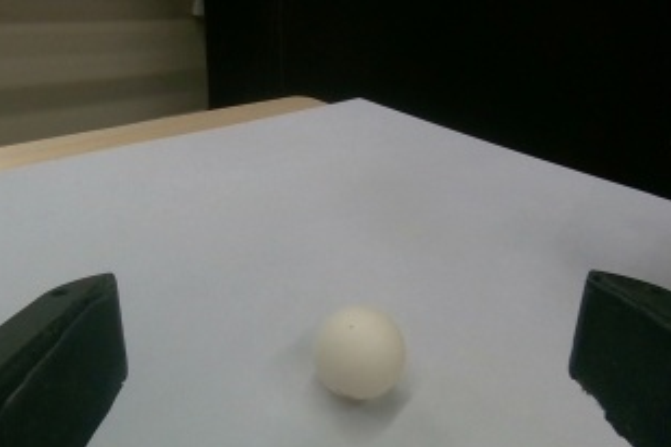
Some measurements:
In the real world, how wide is the white ball? Answer: I'd estimate 0.037 metres.
